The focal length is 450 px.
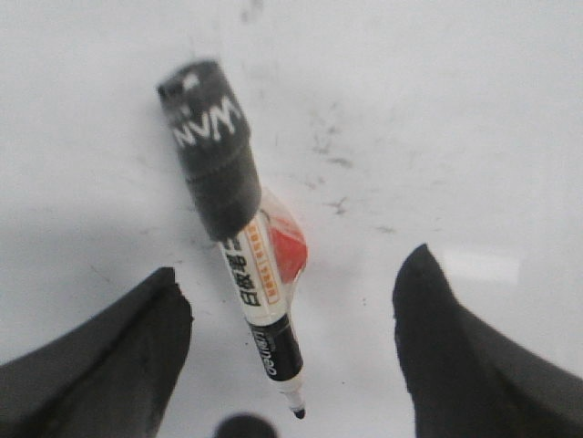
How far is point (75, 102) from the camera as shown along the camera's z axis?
0.141m

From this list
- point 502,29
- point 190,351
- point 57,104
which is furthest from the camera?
point 190,351

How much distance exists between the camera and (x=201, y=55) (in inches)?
5.14

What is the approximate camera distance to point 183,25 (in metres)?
0.126

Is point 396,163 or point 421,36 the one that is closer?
point 421,36

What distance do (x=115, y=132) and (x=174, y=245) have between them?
47mm

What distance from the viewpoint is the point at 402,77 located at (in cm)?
13.0

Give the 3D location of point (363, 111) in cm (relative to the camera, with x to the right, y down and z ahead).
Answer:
(2.2, -2.7, 13.7)

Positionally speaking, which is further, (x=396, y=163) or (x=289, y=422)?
(x=289, y=422)

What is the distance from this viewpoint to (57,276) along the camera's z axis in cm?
17.9

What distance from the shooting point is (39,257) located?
174 mm

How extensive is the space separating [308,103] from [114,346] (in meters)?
0.087

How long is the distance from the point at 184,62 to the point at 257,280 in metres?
0.070

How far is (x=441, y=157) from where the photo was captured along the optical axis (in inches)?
5.62

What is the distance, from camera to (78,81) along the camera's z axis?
13.7cm

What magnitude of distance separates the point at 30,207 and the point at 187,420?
0.125 m

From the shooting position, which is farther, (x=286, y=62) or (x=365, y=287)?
(x=365, y=287)

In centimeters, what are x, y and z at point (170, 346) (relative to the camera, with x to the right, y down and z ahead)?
(-3.0, 3.7, 11.2)

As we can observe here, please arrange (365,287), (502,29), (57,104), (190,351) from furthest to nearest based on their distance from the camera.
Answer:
(190,351) → (365,287) → (57,104) → (502,29)

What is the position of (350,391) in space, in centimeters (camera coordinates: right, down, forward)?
(2.6, 8.6, 20.1)

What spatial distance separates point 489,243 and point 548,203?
2.3 centimetres

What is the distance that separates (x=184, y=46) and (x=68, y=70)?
0.037 meters

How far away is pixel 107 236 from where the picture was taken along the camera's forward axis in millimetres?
168
